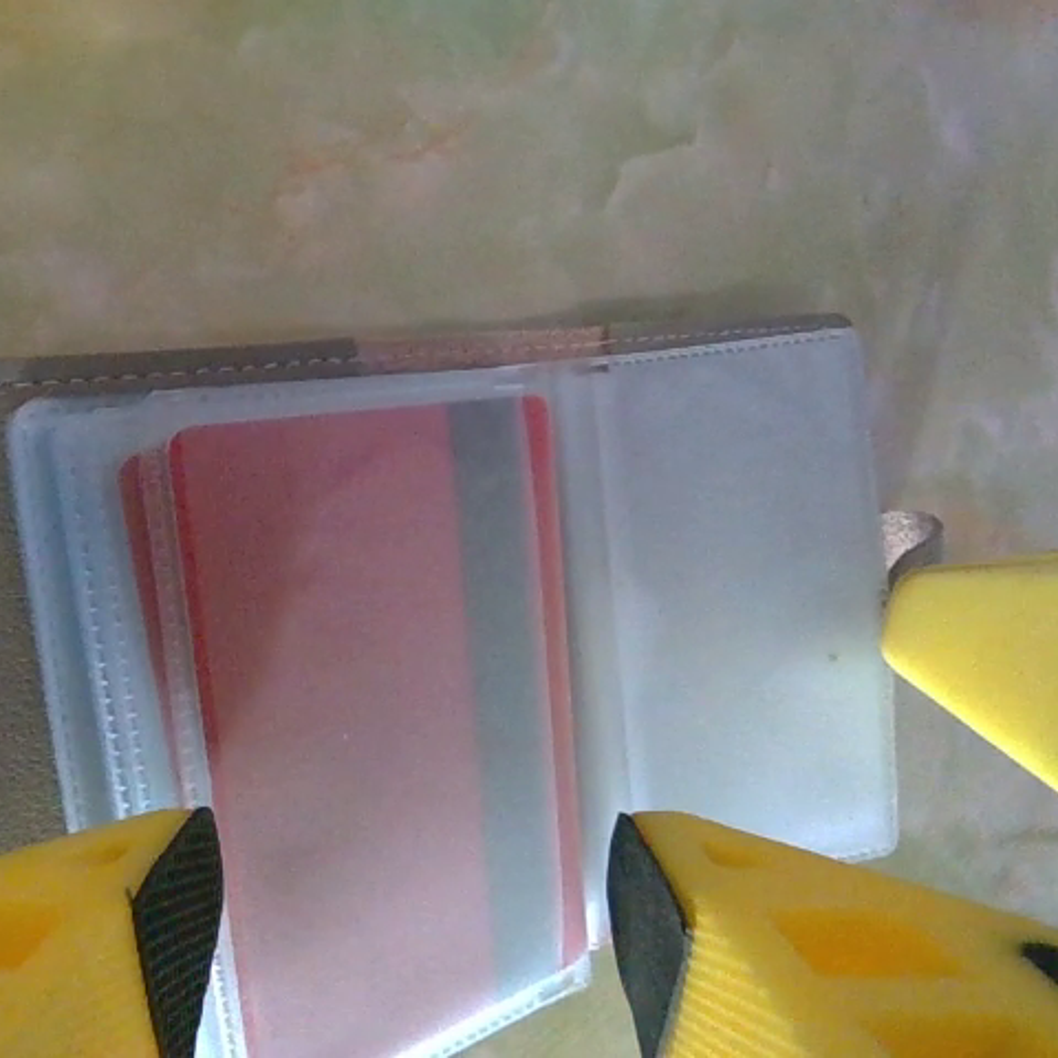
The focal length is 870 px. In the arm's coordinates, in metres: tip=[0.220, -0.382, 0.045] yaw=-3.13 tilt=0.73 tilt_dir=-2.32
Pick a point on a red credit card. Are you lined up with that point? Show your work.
Red credit card: at (342, 706)
Going straight down, the gripper lands at: (351, 765)
Gap right in the image ≈ -0.002 m
Gap up in the image ≈ 0.007 m
Image right, in the arm's axes = (cos(yaw), sin(yaw)) = (cos(-3.13), sin(-3.13)) = (-1.000, -0.012)
Image up, in the arm's axes = (-sin(yaw), cos(yaw)) = (0.012, -1.000)
Move = gap right × image right + gap up × image up = -0.002 × (-1.000, -0.012) + 0.007 × (0.012, -1.000) = (0.002, -0.007) m
Target = tip + move = (0.220, -0.382) + (0.002, -0.007) = (0.222, -0.389) m
Length of the move = √(0.002² + (-0.007)²) = 0.007 m
Lined up (within 0.02 m)? 0.007 < 0.02, so yes
